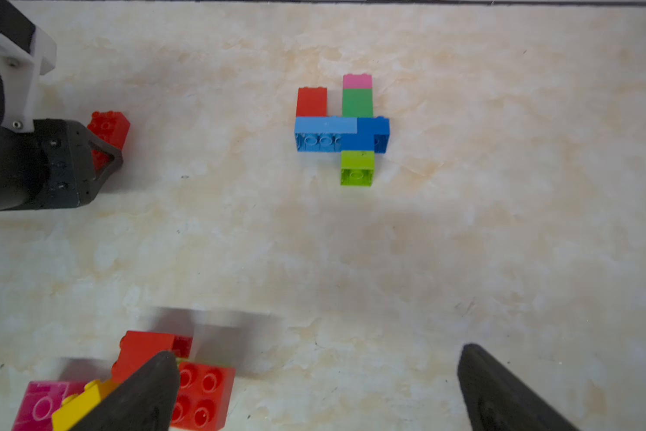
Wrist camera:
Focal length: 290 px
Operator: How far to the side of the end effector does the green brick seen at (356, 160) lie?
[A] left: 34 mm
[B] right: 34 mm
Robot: [B] right: 34 mm
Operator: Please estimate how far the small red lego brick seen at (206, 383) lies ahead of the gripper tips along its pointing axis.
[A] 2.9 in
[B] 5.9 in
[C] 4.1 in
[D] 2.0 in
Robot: [D] 2.0 in
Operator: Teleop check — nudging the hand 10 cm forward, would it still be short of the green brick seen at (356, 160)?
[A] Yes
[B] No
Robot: [A] Yes
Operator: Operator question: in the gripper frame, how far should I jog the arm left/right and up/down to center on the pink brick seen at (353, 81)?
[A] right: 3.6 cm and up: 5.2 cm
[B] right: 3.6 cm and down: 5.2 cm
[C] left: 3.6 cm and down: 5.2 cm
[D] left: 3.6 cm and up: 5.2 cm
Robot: [A] right: 3.6 cm and up: 5.2 cm
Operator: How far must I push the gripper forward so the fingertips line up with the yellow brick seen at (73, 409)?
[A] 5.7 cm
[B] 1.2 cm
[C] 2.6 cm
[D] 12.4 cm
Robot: [A] 5.7 cm
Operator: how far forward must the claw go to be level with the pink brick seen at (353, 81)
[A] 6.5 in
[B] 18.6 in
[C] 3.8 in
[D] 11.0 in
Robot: [D] 11.0 in
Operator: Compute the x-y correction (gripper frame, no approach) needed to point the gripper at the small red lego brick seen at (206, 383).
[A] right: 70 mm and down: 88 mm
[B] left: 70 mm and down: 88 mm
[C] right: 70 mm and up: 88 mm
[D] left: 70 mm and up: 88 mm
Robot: [B] left: 70 mm and down: 88 mm
